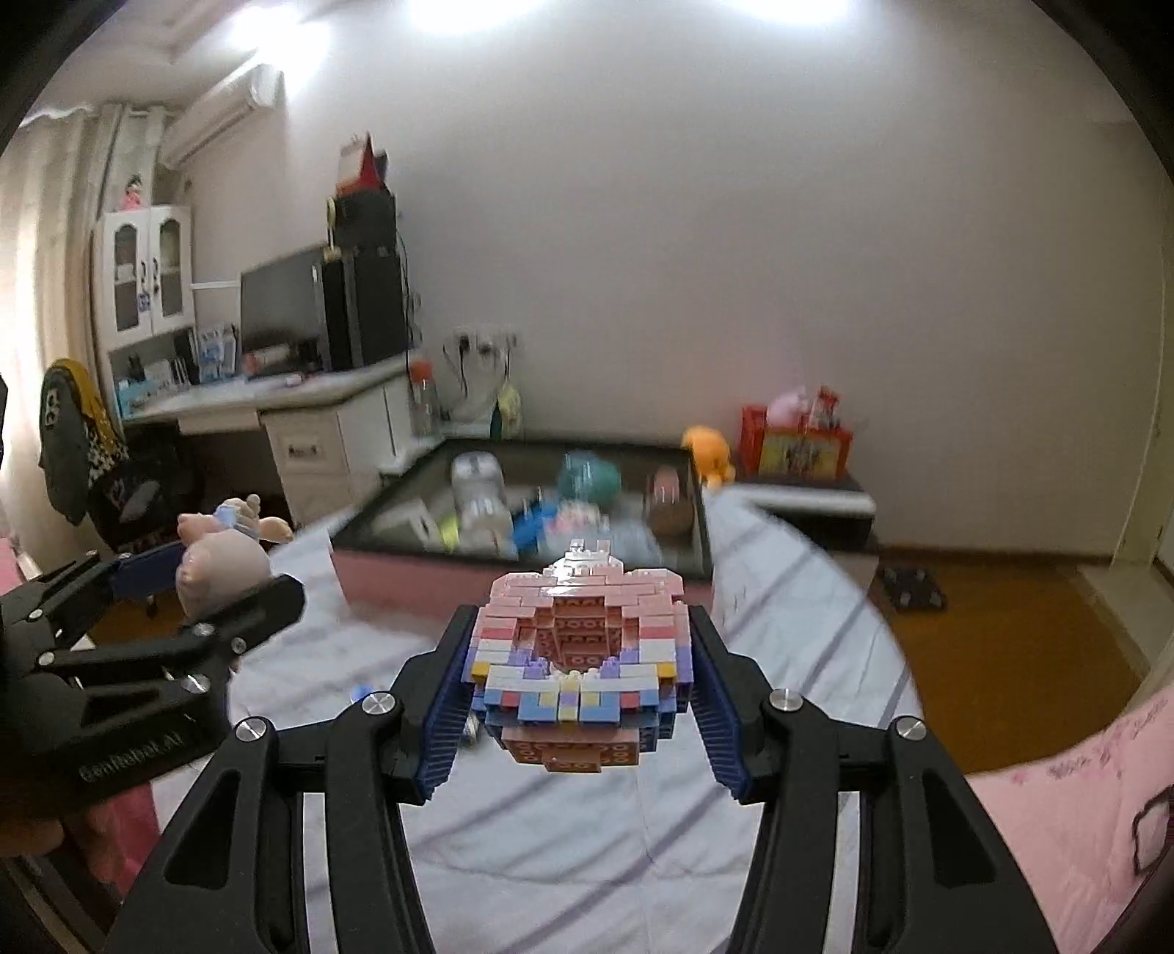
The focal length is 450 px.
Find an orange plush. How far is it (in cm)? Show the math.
Location: (708, 448)
Edges: (695, 426), (724, 484)
Size in the image = sqrt((724 - 695)^2 + (484 - 426)^2) = 65 px
Actual size ≈ 18.4 cm
Distance = focal length * actual size / size in the image = 450 * 18.4 / 65 = 127.4 cm
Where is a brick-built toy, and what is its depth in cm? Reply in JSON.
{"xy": [580, 646], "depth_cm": 10.9}
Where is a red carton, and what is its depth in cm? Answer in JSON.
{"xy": [800, 441], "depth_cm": 121.7}
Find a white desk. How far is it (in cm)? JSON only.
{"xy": [293, 397], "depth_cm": 104.4}
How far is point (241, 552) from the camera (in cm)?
12.5
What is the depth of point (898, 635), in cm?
115.9
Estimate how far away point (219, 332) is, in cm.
157.3
